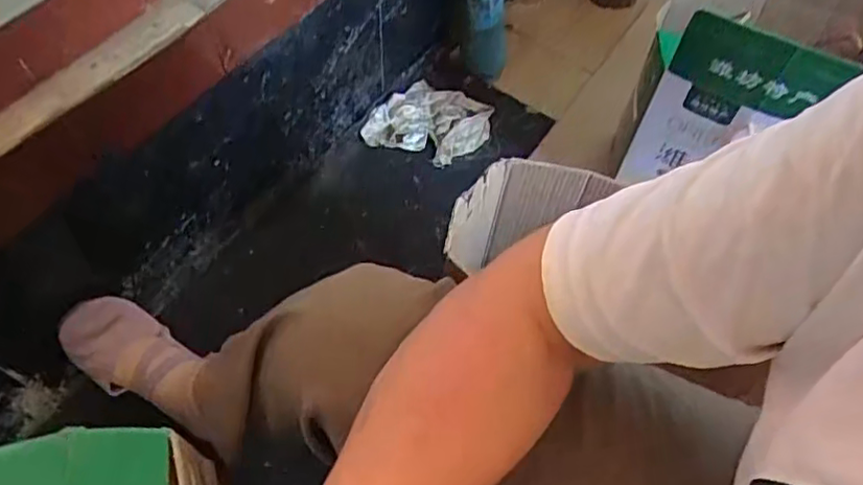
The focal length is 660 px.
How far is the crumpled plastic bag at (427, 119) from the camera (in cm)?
106.5
